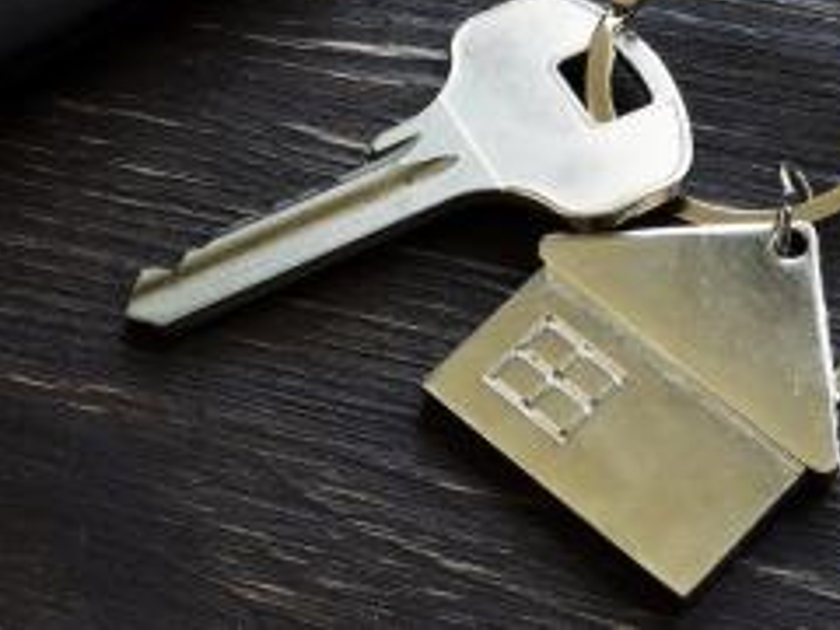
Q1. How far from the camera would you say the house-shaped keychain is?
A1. 332 mm

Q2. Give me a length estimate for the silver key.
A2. 53 mm

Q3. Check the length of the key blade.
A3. 33 mm

